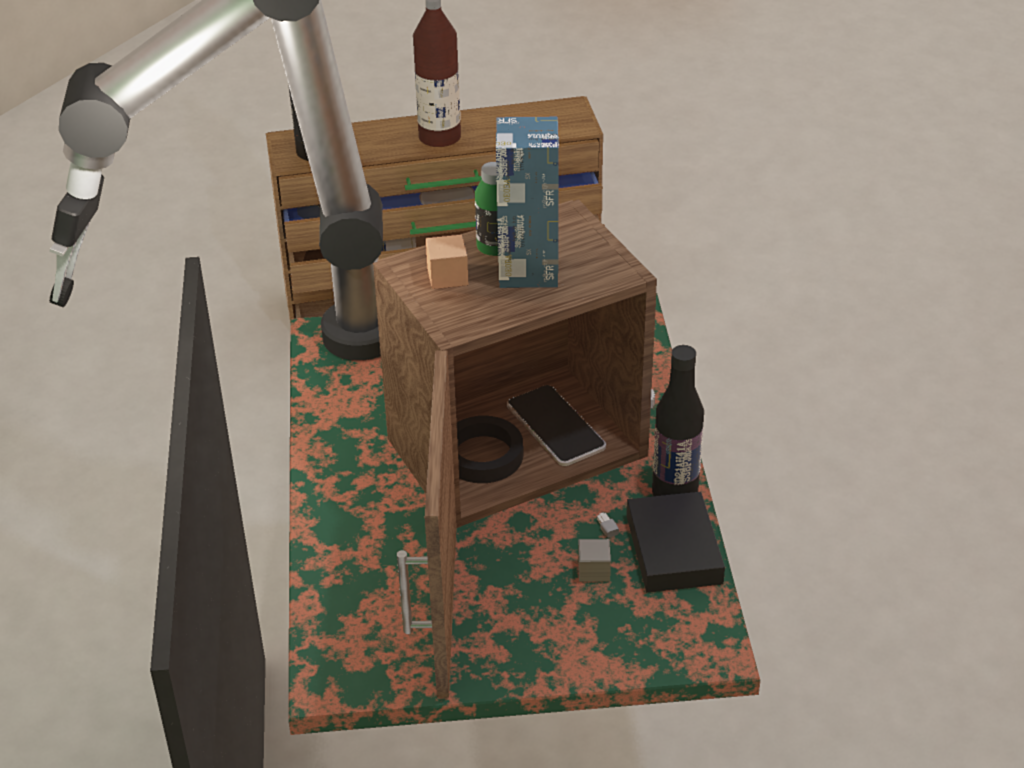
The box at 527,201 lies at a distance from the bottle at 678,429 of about 0.3 meters.
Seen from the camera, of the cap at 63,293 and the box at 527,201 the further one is the cap.
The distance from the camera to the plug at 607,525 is 2.2 meters.
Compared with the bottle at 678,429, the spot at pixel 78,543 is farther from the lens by 1.1 meters.
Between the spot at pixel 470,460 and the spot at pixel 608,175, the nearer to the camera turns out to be the spot at pixel 470,460.
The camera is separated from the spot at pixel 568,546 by 2.1 meters.
